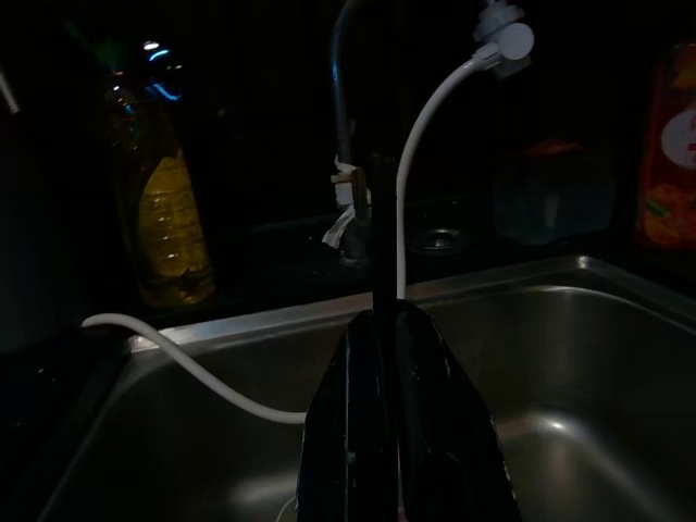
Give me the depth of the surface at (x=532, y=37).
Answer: 35cm
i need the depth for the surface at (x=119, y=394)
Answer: 37cm
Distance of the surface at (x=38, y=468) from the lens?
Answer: 28cm
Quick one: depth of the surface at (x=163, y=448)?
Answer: 40cm
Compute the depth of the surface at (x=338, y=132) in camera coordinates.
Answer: 45cm
